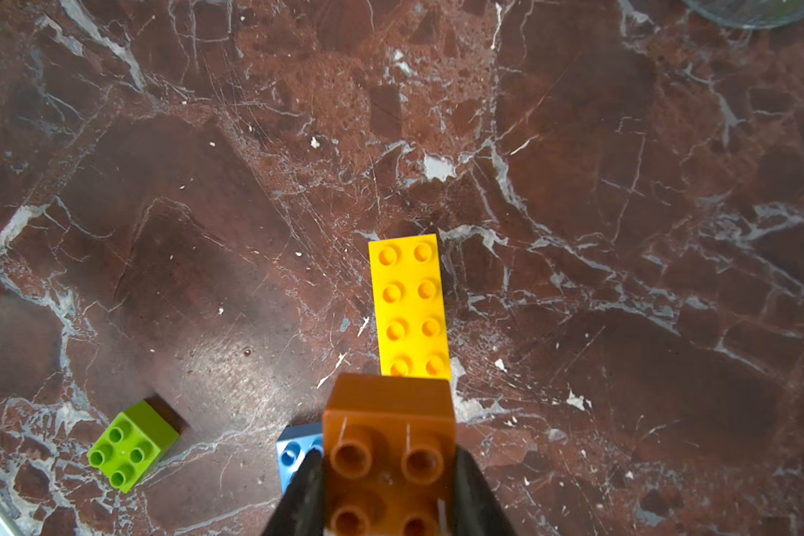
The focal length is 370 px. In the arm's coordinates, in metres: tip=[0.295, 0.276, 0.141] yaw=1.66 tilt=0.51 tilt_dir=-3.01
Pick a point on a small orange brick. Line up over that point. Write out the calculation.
Small orange brick: pixel (388, 452)
Going straight down, the gripper lands at: (387, 465)
Error right in the picture ≈ 0.001 m
Error up in the picture ≈ 0.007 m
Picture right, in the arm's axes = (cos(yaw), sin(yaw)) = (cos(1.66), sin(1.66)) = (-0.089, 0.996)
Picture up, in the arm's axes = (-sin(yaw), cos(yaw)) = (-0.996, -0.089)
Move = error right * picture right + error up * picture up = 0.001 * (-0.089, 0.996) + 0.007 * (-0.996, -0.089) = (-0.007, 0.000) m
Target = tip + move = (0.295, 0.276) + (-0.007, 0.000) = (0.288, 0.276) m
Length of the move = sqrt((-0.007)^2 + 0.000^2) = 0.007 m
Lined up before the move (within 0.02 m)? 0.007 < 0.02, so yes
